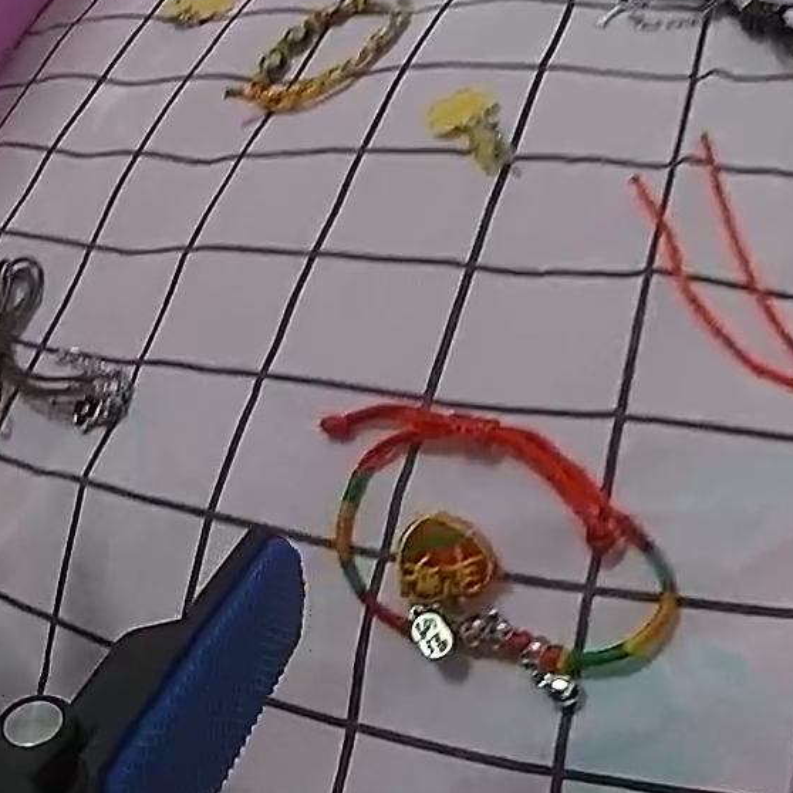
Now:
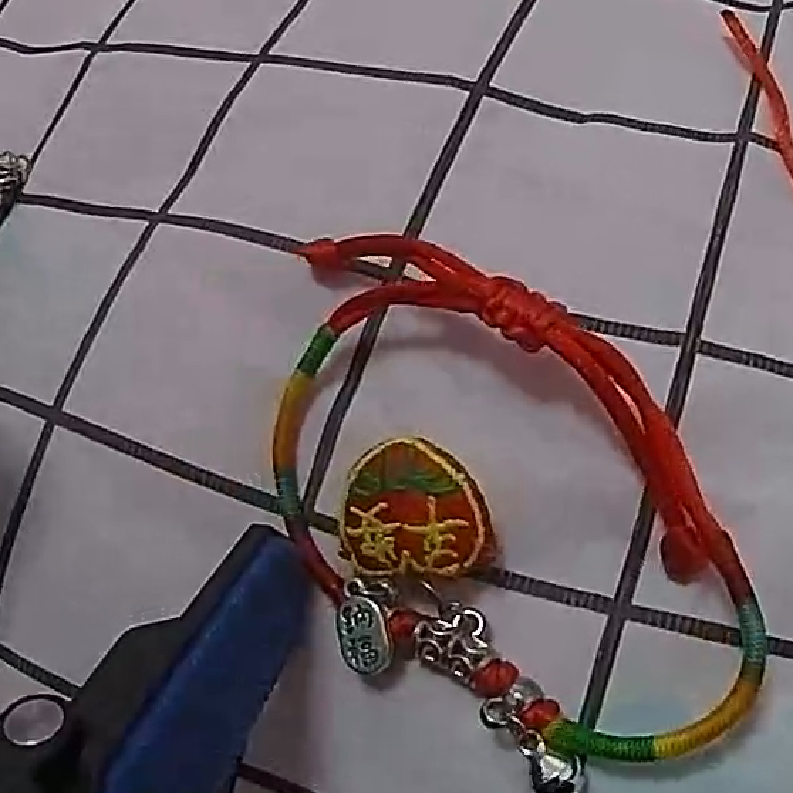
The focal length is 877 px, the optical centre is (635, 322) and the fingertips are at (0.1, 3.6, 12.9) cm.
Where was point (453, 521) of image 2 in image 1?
[472, 558]
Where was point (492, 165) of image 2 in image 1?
[479, 320]
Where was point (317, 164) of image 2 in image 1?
[365, 331]
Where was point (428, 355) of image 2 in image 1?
[439, 463]
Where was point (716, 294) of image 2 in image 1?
[634, 383]
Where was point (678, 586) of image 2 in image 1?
[622, 570]
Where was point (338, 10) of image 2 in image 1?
[363, 212]
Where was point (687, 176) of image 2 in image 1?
[611, 306]
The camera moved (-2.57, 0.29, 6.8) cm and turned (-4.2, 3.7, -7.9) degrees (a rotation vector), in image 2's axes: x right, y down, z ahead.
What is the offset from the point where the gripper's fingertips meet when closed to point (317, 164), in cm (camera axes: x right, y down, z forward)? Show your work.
Match in image 1: (365, 331)
Lens distortion: too large to triangulate
Depth by eye ≈ 14.2 cm
Right of the camera ≈ -5.5 cm
Down from the camera ≈ -2.7 cm
From the fingertips = (right, down, depth) - fingertips = (-5.5, -2.7, 14.2) - (0.1, 3.6, 12.9) = (-5.6, -6.3, 1.3) cm
Would closing now pinch that exact spot? no
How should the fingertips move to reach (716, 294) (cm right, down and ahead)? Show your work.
Match in image 1: (634, 383)
Lens distortion: small
Corrected for the turn = (634, 383) rotated by (4.2, -3.7, 7.9) degrees = (574, 314)
Parallax in x = 574 - 716 = -142 px
Pixels from centre = 574 - 635 = -61 px
Depth = (focal length · move right - pixels from centre · move ahead) / parallax = (877 · (-2.57) - (-61) · 6.8) / (-142) = (-2253.89 - (-414.8)) / (-142) = -1839.09 / (-142) = 13.0 cm
Right of the camera = (x - centre x) · depth / focal length = (716 - 635) · 13.0 / 877 = 1.2 cm
Down from the camera = (y - centre y) · depth / focal length = (294 - 322) · 13.0 / 877 = -0.4 cm
From the fingertips = (right, down, depth) - fingertips = (1.2, -0.4, 13.0) - (0.1, 3.6, 12.9) = (1.1, -4.0, 0.1) cm
Would closing now pinch that exact spot? no
